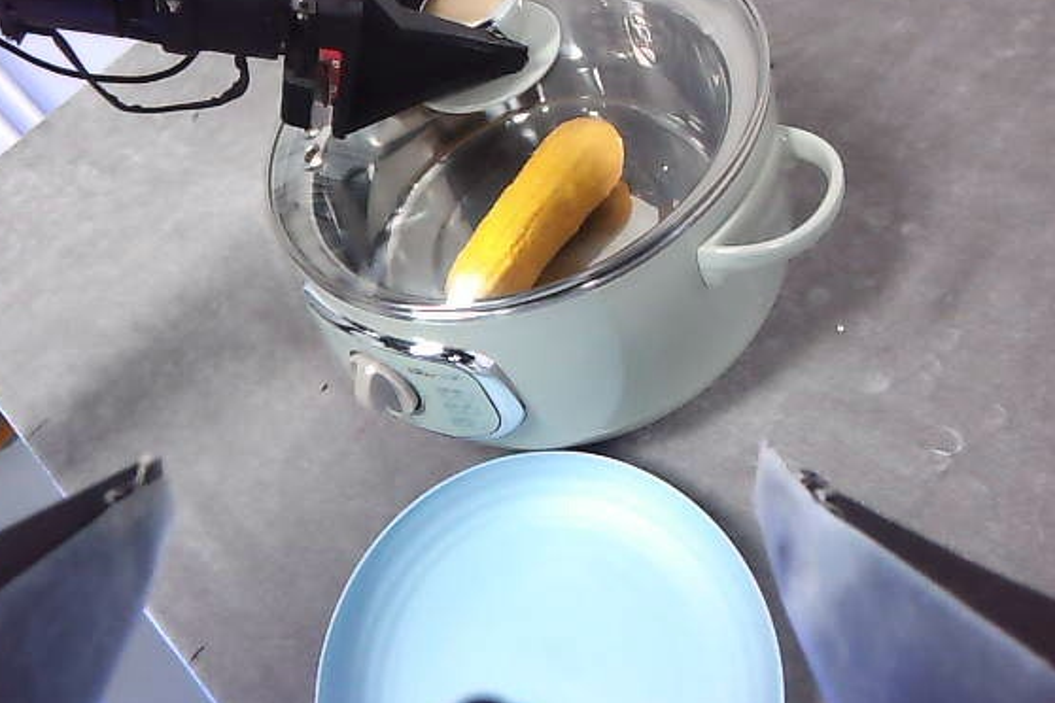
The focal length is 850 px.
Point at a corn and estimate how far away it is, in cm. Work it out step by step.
Location: (536, 210)
Edges: (503, 190), (567, 244)
Apparent size = √((567 - 503)² + (244 - 190)²) = 84 px
Real size ≈ 4.2 cm
Depth = focal length × real size / apparent size = 850 × 4.2 / 84 = 42.5 cm
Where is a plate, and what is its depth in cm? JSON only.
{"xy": [551, 624], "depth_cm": 38.2}
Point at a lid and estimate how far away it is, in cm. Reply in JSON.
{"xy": [664, 36], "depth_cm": 42.1}
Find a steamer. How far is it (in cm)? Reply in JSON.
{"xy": [607, 358], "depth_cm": 35.3}
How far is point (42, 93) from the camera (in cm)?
139.5
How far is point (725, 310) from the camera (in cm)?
36.6
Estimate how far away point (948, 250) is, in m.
0.427
